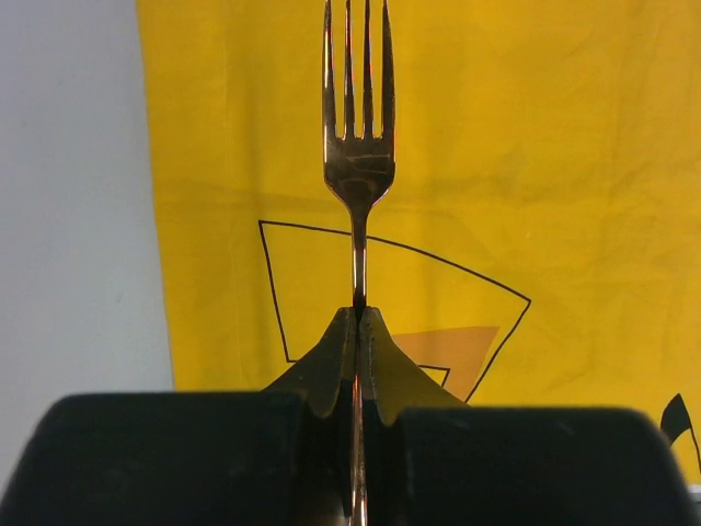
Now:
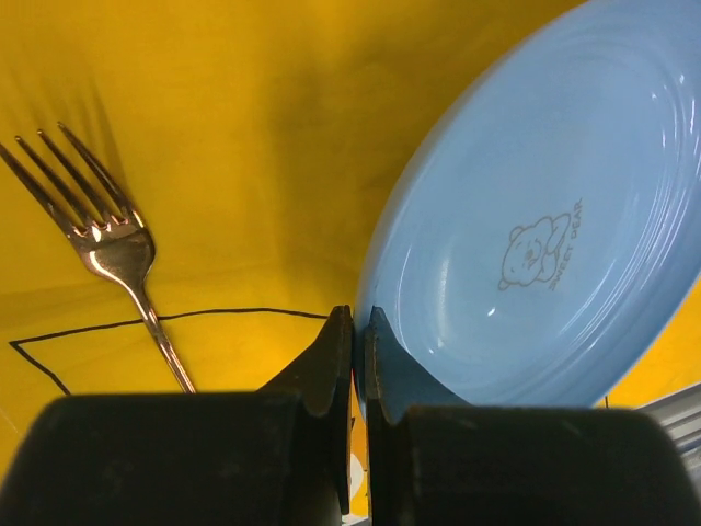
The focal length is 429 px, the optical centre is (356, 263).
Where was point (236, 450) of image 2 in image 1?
on the gripper
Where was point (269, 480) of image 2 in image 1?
on the gripper
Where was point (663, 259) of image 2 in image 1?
out of view
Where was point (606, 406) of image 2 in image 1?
on the gripper
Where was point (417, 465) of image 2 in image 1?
on the gripper
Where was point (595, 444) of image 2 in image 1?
on the gripper
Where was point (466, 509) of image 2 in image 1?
on the gripper
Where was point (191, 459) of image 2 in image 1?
on the gripper
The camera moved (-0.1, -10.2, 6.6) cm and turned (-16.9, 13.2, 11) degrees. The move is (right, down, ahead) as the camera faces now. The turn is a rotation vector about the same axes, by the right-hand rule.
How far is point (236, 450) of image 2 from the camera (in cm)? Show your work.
Same point in image 1: it moves with the camera, so can't triangulate
Depth: about 3.1 cm
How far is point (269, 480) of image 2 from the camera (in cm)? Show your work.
Same point in image 1: it moves with the camera, so can't triangulate
Depth: about 3.1 cm
